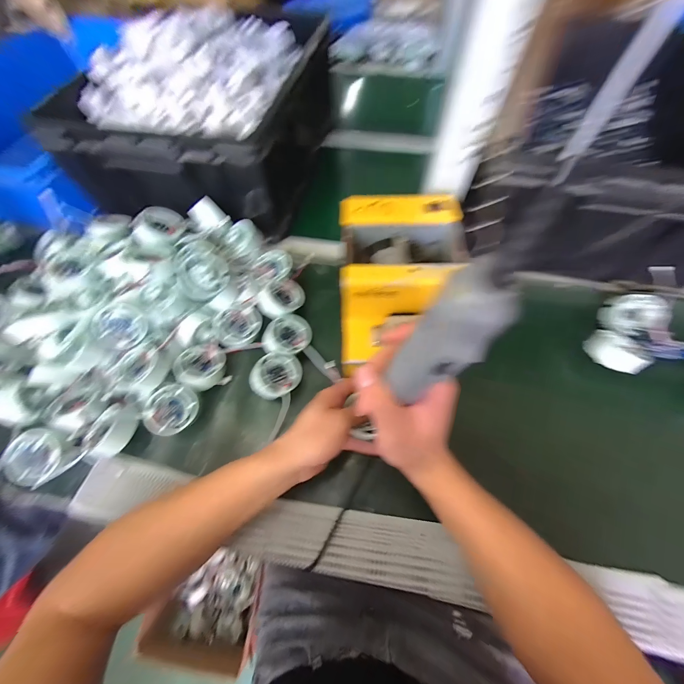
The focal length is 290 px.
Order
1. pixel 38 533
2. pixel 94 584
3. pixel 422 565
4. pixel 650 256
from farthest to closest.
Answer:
1. pixel 38 533
2. pixel 650 256
3. pixel 422 565
4. pixel 94 584

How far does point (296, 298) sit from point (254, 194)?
0.550 feet

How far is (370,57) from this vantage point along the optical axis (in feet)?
2.864

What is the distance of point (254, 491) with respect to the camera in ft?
0.866

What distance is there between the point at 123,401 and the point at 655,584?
2.009 ft

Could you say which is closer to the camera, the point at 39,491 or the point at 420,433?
the point at 420,433

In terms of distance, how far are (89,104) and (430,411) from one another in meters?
0.693

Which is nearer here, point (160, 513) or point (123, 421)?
point (160, 513)

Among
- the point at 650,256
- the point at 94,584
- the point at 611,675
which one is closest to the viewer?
the point at 611,675

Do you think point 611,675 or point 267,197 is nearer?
point 611,675

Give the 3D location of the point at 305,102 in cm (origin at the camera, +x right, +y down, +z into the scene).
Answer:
(-7.6, -50.0, 60.2)

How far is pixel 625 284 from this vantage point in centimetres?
42.4

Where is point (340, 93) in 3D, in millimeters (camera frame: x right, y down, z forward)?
(-4, -601, 696)

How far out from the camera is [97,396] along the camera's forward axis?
1.146 ft

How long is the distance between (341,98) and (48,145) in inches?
23.50

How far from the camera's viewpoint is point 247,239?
44.0cm

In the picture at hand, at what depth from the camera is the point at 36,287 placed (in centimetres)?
45.8

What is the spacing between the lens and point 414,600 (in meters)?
0.428

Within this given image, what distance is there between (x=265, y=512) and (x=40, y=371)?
320 mm

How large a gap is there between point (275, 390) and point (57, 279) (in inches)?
13.78

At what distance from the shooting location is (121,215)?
1.696ft

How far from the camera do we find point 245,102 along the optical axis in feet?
1.422

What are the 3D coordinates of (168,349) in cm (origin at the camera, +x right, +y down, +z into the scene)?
(-22.5, 0.9, 37.5)
